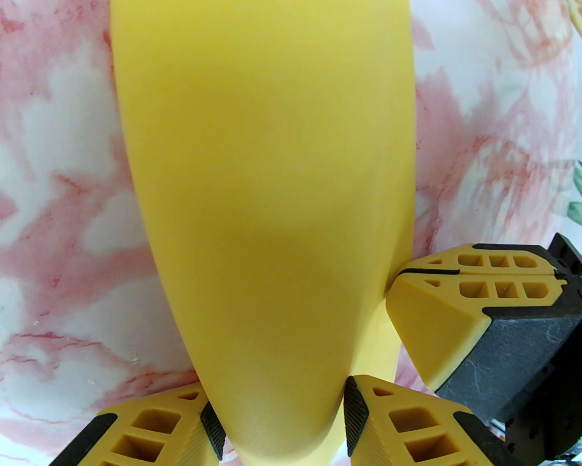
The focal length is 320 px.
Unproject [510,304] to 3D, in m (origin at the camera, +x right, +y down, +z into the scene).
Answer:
(0.066, 0.021, 0.077)

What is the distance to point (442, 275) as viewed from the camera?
100 mm

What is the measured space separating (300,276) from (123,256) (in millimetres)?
40

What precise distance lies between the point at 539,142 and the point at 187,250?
0.250 meters

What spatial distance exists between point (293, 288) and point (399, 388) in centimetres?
4.3

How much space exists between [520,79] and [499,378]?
0.163 meters

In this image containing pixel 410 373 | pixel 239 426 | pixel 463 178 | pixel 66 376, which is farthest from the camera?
pixel 410 373

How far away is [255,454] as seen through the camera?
0.294ft

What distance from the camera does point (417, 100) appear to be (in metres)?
0.091

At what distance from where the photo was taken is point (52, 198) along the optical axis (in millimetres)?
49

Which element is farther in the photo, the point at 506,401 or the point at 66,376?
the point at 506,401

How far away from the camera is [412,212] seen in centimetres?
10.6

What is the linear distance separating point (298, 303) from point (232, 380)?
26mm

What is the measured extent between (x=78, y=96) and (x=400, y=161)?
87mm

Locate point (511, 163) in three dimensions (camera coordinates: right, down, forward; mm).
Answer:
(129, -40, 149)

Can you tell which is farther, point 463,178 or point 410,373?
point 410,373

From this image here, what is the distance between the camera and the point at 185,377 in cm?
8.1

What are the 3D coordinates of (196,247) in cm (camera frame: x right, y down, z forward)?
(-1.9, 0.3, 6.4)

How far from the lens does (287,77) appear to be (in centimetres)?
6.1

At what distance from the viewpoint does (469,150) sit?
117mm

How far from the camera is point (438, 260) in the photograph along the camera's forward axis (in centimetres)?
10.9

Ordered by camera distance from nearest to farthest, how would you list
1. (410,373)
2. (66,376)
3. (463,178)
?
1. (66,376)
2. (463,178)
3. (410,373)

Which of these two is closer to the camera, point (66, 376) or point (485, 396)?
point (66, 376)
